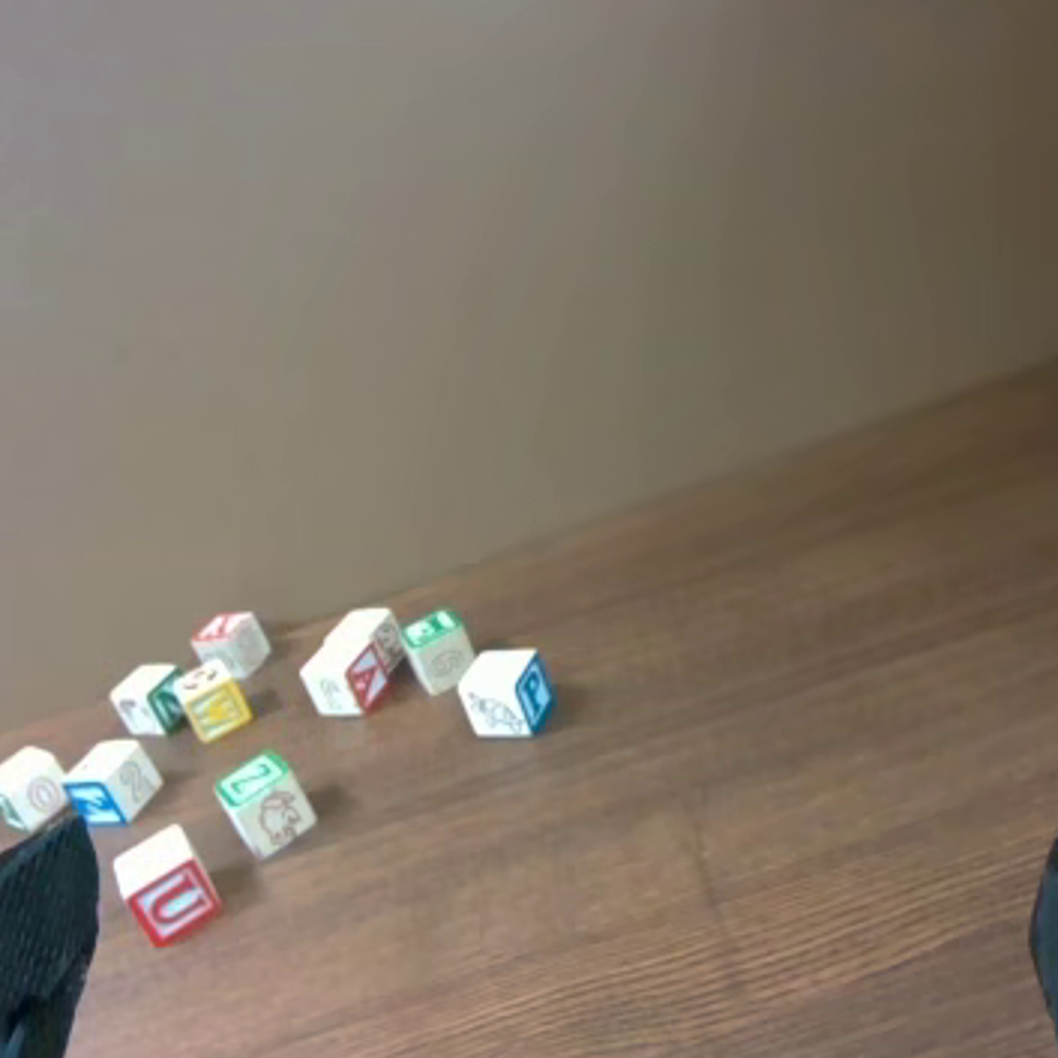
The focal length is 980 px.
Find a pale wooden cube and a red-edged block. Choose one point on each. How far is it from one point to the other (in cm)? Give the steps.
Pale wooden cube: at (259, 792), depth ≈ 43.1 cm
Red-edged block: at (166, 885), depth ≈ 39.6 cm
Difference in the image plane ≈ 4.0 cm
Depth difference = 43.1 − 39.6 = 3.5 cm
Total distance = √(difference in the image plane² + depth difference²) = √(4.0² + 3.5²) = 5.3 cm
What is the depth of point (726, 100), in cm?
56.9
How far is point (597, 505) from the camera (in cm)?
65.3
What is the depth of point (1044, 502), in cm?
50.2
